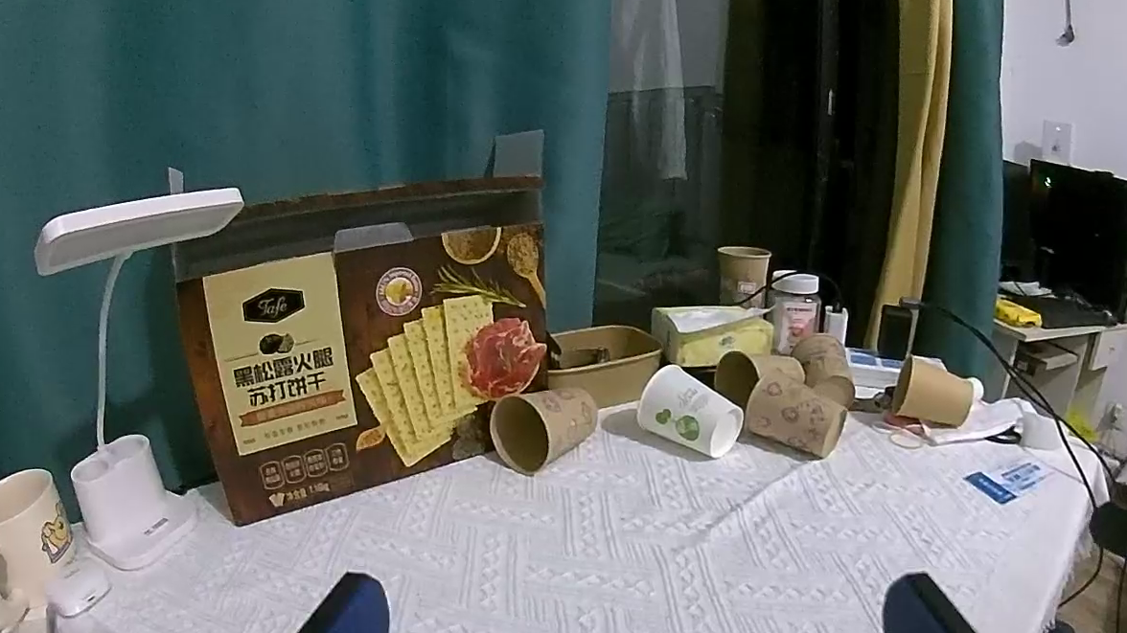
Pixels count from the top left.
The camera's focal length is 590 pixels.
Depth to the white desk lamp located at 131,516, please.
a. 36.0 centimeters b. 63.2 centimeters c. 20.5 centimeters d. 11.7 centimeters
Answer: a
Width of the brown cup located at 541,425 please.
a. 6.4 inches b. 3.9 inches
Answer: b
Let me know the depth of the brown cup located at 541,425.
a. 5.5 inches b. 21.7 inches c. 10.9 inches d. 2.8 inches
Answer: b
